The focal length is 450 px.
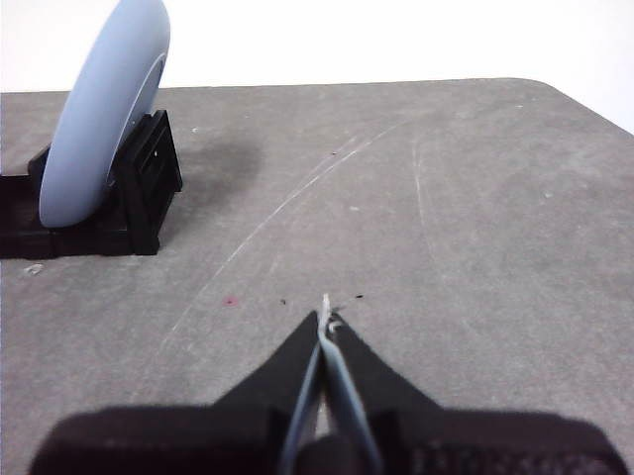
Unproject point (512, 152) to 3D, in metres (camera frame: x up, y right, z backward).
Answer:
(0.095, 0.213, -0.510)

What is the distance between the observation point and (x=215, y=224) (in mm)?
390

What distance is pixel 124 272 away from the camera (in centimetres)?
33.4

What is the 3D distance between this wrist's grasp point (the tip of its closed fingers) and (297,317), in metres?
0.17

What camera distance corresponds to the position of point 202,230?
1.255 ft

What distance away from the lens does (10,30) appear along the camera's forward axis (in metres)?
0.66

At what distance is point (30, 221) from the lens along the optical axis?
378 millimetres

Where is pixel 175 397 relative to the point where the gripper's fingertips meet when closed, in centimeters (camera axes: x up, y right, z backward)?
(-6.2, -8.1, -11.1)

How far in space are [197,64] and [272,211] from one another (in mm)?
421

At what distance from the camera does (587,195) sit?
42.7 cm

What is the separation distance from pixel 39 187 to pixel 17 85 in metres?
0.51

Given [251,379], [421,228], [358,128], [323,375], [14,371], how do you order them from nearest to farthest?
1. [251,379]
2. [323,375]
3. [14,371]
4. [421,228]
5. [358,128]

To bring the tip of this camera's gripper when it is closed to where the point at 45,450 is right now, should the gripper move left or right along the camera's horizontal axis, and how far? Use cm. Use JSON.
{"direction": "left", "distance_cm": 3.3}

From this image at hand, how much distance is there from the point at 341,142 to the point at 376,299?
277 mm

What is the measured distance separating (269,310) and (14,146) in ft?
1.42

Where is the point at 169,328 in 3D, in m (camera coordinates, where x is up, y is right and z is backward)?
(-0.059, -0.099, -0.287)

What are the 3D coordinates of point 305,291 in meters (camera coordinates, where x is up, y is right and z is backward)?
(-0.039, -0.014, -0.316)

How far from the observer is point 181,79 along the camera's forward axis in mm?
720

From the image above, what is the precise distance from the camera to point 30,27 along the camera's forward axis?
0.66 meters

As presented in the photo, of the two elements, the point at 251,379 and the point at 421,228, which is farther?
the point at 421,228

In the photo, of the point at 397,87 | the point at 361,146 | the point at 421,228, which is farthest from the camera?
the point at 397,87

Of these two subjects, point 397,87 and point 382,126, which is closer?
point 382,126

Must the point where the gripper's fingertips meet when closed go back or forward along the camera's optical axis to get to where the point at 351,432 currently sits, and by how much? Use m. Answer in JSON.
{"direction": "back", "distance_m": 0.047}

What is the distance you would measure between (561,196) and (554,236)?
76mm

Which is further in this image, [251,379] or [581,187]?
[581,187]

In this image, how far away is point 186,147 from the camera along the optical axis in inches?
20.71

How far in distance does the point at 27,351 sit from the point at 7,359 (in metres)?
0.01
